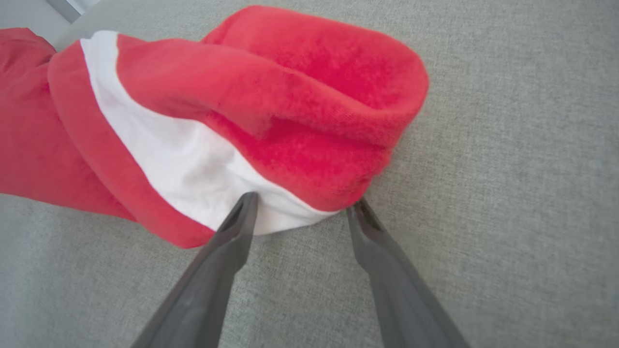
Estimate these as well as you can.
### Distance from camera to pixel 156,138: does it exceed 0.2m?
no

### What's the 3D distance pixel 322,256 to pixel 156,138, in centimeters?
approximately 8.9cm

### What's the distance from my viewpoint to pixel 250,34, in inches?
approximately 3.7in

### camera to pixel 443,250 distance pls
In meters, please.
approximately 0.095m

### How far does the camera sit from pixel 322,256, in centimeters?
approximately 10.6cm

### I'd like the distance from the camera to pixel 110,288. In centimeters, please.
approximately 13.2cm

